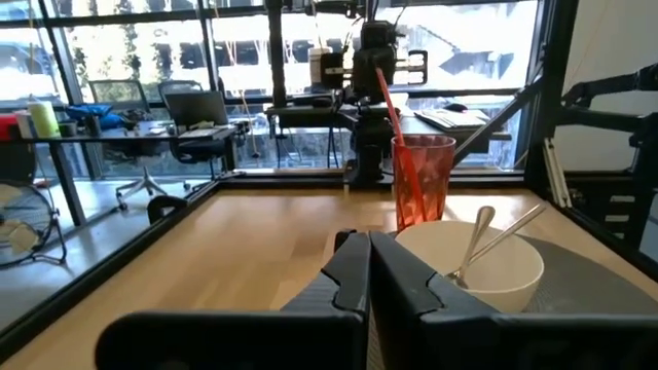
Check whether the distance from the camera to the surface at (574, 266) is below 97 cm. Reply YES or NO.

YES

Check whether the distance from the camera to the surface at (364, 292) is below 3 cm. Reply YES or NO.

NO

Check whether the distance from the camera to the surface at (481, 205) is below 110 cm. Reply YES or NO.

YES

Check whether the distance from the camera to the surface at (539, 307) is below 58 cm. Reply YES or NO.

YES

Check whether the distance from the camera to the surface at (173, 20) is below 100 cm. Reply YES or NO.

NO

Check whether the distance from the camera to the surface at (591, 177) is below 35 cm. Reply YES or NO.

NO

